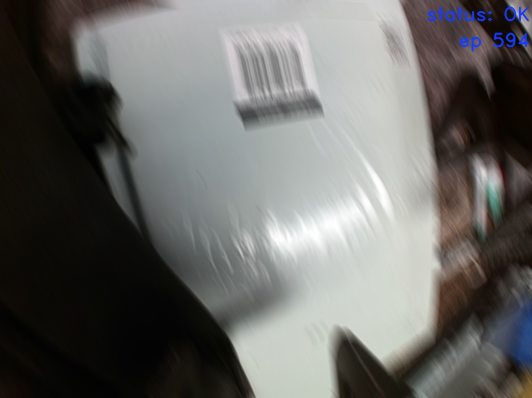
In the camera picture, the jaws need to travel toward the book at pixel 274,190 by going up.
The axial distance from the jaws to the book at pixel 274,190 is 3 cm.
